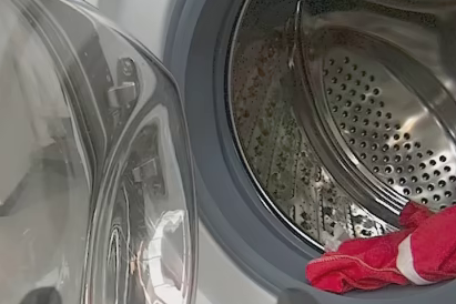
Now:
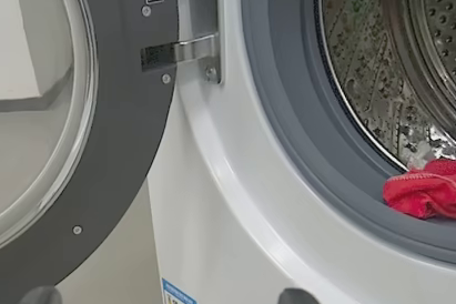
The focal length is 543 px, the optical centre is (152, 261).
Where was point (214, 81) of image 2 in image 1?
[160, 194]
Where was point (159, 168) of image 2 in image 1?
hidden
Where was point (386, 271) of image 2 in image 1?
out of view
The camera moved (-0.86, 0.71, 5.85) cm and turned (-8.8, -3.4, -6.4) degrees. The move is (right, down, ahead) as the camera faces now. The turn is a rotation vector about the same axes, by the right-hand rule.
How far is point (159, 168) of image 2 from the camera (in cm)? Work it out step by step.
Match in image 1: hidden, so can't triangulate
Estimated depth ≈ 59.8 cm
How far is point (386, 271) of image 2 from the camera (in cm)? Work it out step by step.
Match in image 1: out of view, so can't triangulate
Estimated depth ≈ 42.9 cm
